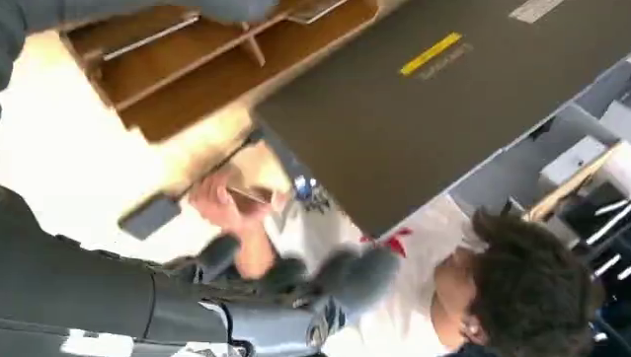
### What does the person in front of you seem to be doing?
Handling something by the table

### farther from camera: the point located at x=250, y=195 or the box located at x=197, y=52?
The point located at x=250, y=195

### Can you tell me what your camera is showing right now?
A dark-haired person in a white shirt is reaching toward a light surface near a wooden tray with compartments, with a large dark panel and parts of a robot also in view.

### Determine the distance from the point located at x=250, y=195 to the spot at x=196, y=112.
27.8 centimetres

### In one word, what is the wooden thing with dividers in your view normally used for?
Storage

